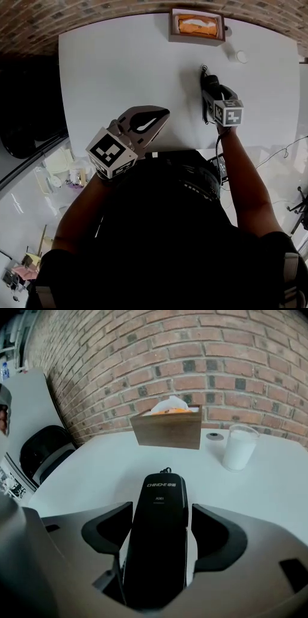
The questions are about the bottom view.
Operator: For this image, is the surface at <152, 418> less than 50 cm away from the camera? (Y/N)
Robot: Y.
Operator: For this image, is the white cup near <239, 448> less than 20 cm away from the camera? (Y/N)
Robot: Y.
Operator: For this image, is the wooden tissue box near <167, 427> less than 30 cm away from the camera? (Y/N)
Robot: Y.
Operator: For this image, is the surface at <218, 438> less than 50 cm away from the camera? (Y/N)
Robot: Y.
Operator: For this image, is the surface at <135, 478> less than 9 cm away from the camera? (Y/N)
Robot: N.
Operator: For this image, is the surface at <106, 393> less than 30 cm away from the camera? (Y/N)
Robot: N.
